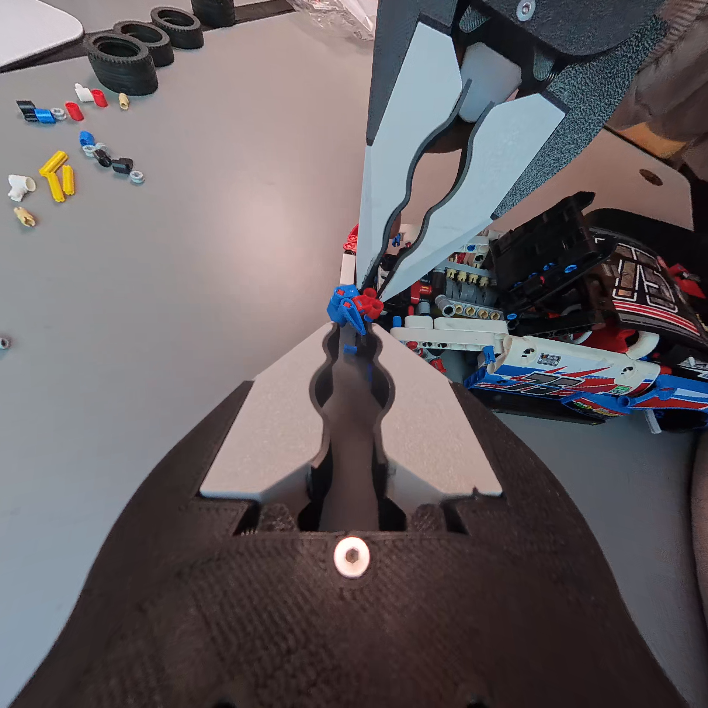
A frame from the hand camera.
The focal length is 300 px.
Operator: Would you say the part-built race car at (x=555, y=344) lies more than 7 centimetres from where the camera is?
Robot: Yep.
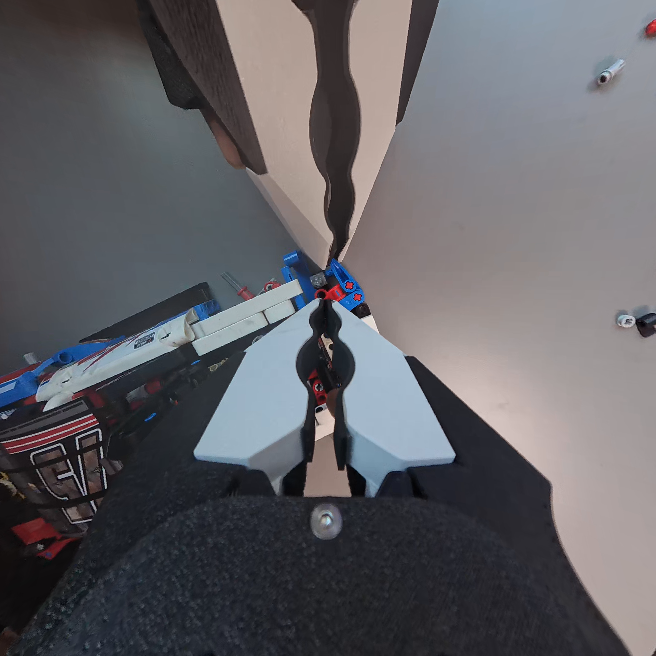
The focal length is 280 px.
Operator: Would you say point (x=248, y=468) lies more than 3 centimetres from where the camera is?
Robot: Yep.
